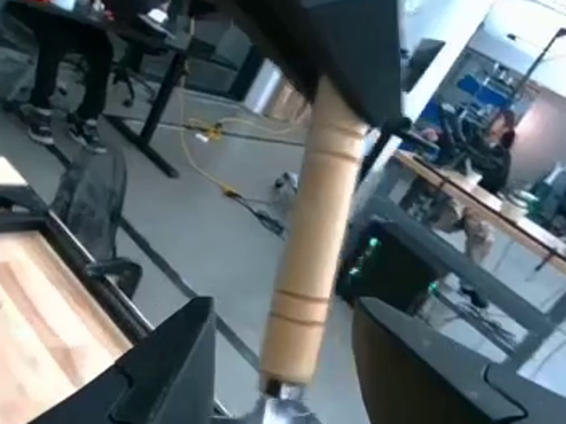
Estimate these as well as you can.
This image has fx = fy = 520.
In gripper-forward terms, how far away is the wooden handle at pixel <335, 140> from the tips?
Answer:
5.7 centimetres
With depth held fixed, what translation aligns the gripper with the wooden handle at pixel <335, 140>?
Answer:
1.6 centimetres to the right; 2.6 centimetres up
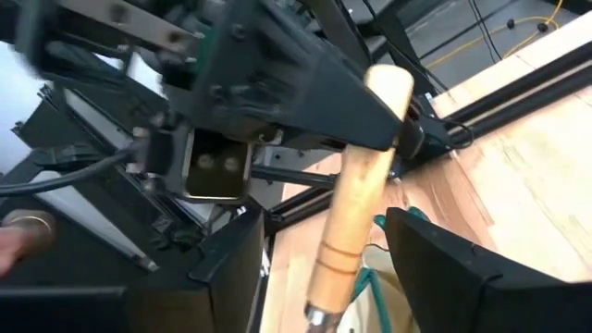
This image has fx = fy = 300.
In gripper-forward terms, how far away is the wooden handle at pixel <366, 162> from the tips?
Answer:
1.0 centimetres
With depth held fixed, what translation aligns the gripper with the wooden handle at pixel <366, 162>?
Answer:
1.3 centimetres to the right; 1.8 centimetres up
